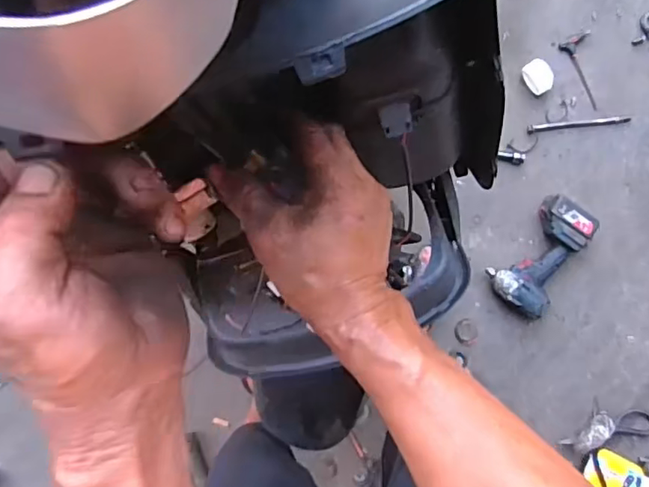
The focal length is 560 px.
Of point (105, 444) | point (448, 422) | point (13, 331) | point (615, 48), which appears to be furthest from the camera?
point (615, 48)

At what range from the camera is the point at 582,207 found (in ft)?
3.657

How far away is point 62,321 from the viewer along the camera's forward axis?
0.755 feet

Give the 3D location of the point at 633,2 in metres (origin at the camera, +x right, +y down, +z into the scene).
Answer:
(0.674, -0.525, 1.070)

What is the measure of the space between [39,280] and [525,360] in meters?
1.125

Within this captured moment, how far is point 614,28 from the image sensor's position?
1.093 meters

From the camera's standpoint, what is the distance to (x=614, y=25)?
108.9 cm

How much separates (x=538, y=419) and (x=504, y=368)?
13.5 cm

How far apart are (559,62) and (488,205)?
35.2cm

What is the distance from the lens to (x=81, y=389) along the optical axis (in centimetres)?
24.2

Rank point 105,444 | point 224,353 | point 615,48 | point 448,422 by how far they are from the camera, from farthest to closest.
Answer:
point 615,48, point 224,353, point 448,422, point 105,444

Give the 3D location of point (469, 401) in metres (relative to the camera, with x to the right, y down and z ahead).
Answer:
(0.082, 0.086, 0.316)

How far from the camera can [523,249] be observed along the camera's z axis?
3.810 ft

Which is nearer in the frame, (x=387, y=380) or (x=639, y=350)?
(x=387, y=380)

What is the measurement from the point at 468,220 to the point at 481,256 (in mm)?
81

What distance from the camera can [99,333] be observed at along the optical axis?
0.781 ft

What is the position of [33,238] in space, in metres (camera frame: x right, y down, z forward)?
(-0.102, -0.004, 0.230)

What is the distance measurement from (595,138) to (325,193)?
1.006 meters

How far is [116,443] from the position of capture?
26.0cm

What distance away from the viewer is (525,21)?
1105 mm

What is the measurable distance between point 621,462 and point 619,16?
3.169 feet

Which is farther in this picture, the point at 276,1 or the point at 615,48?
the point at 615,48

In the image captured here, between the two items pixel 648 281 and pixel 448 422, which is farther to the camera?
pixel 648 281
